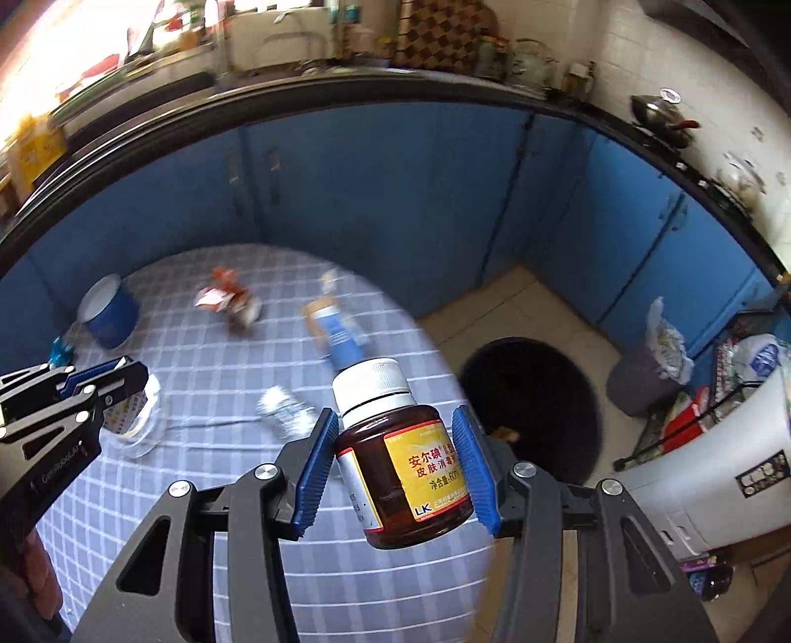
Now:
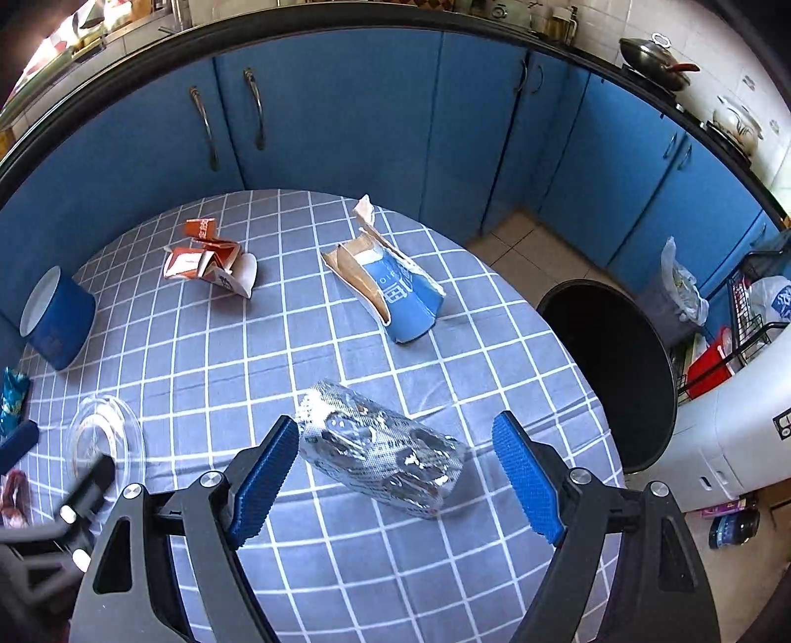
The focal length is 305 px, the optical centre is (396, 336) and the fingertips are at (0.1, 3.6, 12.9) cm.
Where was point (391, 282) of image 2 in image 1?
[339, 330]
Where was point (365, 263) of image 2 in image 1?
[324, 316]
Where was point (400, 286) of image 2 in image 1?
[345, 333]
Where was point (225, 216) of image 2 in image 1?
[242, 264]
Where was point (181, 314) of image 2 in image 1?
[203, 330]
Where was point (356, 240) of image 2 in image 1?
[323, 299]
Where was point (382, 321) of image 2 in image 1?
[328, 355]
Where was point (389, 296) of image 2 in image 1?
[336, 339]
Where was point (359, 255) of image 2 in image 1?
[321, 310]
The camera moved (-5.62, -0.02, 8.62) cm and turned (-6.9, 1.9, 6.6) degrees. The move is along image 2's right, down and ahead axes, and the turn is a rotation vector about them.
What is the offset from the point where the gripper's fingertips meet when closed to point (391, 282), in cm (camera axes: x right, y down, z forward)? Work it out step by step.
Same point in image 1: (339, 330)
Lens distortion: small
With the camera's turn undone = (339, 330) rotated by (6.9, -1.9, -6.6) degrees = (325, 300)
Shift in x = 325 - 391 = -66 px
Pixels from centre = 325 - 396 = -71 px
Depth = (focal length × move right - pixels from centre × move ahead) / shift = (305 × (-5.62) - (-71) × 8.62) / (-66) = (-1714.1 - (-612.02)) / (-66) = -1102.08 / (-66) = 16.7 cm
Right of the camera = (x - centre x) × depth / focal length = (391 - 396) × 16.7 / 305 = -0.3 cm
Down from the camera = (y - centre y) × depth / focal length = (282 - 336) × 16.7 / 305 = -3.0 cm
From the fingertips = (right, down, depth) - fingertips = (-0.3, -3.0, 16.7) - (0.1, 3.6, 12.9) = (-0.4, -6.6, 3.8) cm
Between the fingers? no
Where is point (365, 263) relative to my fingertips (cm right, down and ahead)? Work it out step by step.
Same point in image 1: (324, 316)
Lens distortion: small
With the camera's turn undone = (324, 316) rotated by (6.9, -1.9, -6.6) degrees = (308, 288)
Shift in x = 308 - 365 = -57 px
Pixels from centre = 308 - 396 = -88 px
Depth = (focal length × move right - pixels from centre × move ahead) / shift = (305 × (-5.62) - (-88) × 8.62) / (-57) = (-1714.1 - (-758.56)) / (-57) = -955.54 / (-57) = 16.8 cm
Right of the camera = (x - centre x) × depth / focal length = (365 - 396) × 16.8 / 305 = -1.7 cm
Down from the camera = (y - centre y) × depth / focal length = (263 - 336) × 16.8 / 305 = -4.0 cm
From the fingertips = (right, down, depth) - fingertips = (-1.7, -4.0, 16.8) - (0.1, 3.6, 12.9) = (-1.8, -7.6, 3.9) cm
Between the fingers? no
